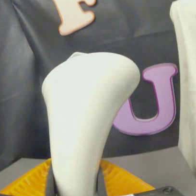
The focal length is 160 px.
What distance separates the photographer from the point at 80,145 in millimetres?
108

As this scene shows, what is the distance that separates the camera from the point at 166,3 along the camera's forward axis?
1.446ft

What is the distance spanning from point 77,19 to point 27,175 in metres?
0.607

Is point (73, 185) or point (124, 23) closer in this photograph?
point (73, 185)

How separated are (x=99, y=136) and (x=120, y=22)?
52.8 centimetres

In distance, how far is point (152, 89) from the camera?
531 millimetres

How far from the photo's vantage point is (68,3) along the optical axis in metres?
0.527

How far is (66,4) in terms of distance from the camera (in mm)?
528

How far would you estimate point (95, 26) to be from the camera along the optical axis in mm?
530

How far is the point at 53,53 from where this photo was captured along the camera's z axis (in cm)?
58.6

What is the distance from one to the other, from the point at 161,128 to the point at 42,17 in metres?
0.705

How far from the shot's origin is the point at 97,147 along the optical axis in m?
0.114

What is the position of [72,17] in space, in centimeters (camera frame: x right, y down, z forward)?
(-9.0, -36.2, 53.9)

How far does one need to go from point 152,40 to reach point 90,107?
0.491 m

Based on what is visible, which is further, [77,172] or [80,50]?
[80,50]

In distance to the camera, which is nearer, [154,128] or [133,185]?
[133,185]

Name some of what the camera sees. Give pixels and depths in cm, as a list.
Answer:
- cream garment steamer [80, 120]: 11.2 cm

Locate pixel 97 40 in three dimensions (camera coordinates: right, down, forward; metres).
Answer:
(0.002, -0.241, 0.542)
